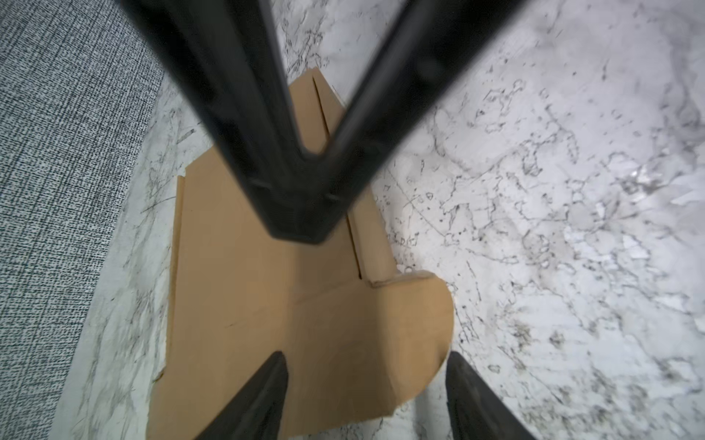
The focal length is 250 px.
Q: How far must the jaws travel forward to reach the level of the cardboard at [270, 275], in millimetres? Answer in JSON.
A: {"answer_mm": 43}
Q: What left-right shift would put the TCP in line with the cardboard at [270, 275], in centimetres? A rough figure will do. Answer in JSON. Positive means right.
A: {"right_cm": -5}
